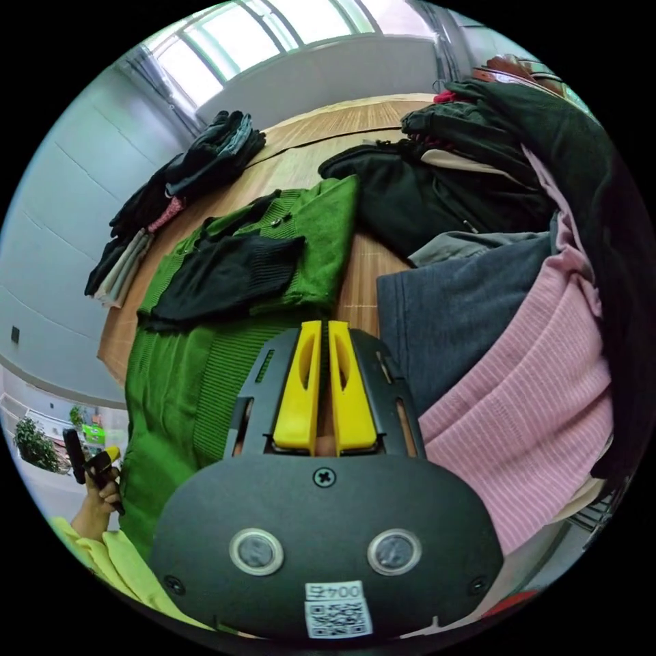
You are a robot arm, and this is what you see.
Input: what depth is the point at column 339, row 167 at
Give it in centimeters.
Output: 25 centimeters
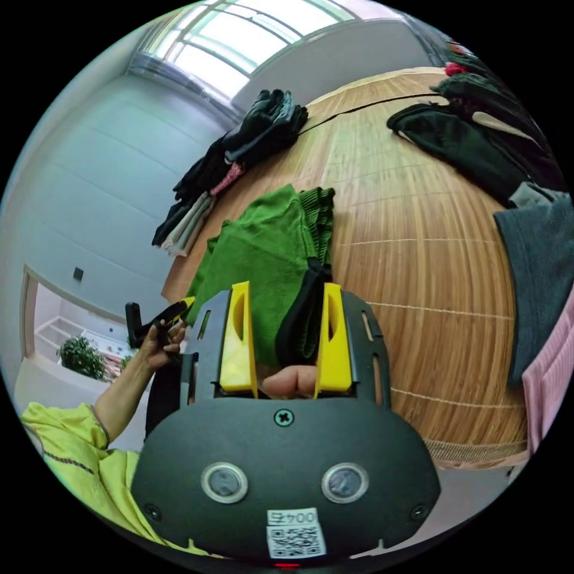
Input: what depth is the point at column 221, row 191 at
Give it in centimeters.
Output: 89 centimeters
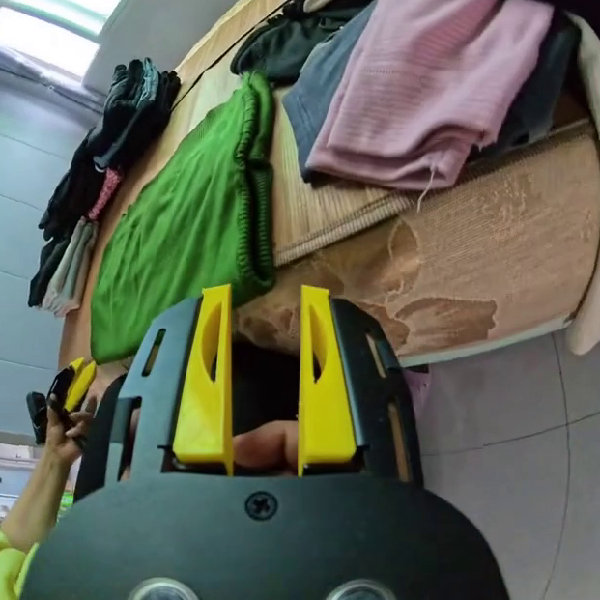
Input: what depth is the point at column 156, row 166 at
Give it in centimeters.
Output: 60 centimeters
